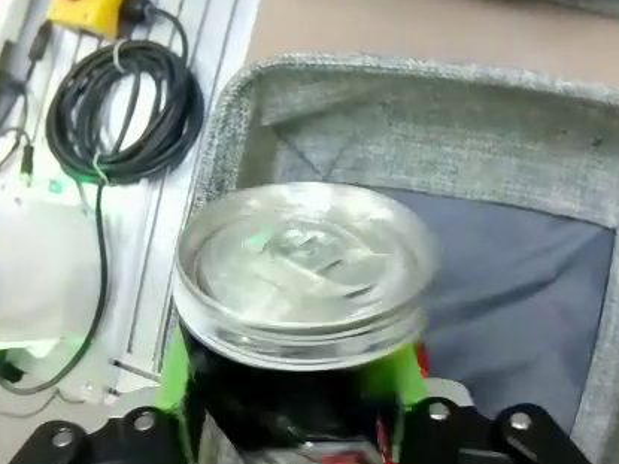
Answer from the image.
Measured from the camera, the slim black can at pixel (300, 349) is 11.0 cm away.
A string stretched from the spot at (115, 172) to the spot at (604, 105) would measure 40.4 cm.
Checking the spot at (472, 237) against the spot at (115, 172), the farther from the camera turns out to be the spot at (115, 172).
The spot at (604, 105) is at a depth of 18.7 cm.
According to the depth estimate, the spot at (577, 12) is 26.6 cm from the camera.
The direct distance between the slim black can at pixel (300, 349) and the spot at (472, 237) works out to 18.4 cm.
